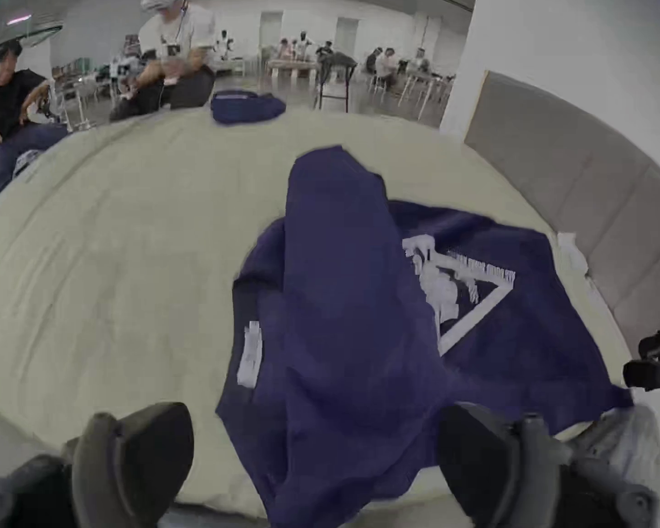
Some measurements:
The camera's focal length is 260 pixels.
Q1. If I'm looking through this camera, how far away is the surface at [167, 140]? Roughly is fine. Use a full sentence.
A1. In this image, the depth of the surface at [167, 140] is roughly 24 in.

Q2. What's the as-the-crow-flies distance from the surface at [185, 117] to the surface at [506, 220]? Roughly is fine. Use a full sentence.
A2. The 3D distance between the surface at [185, 117] and the surface at [506, 220] comes to 44 in.

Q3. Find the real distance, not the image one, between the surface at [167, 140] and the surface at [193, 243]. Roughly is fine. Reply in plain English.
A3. Straight-line distance, the surface at [167, 140] to the surface at [193, 243]: 21 in.

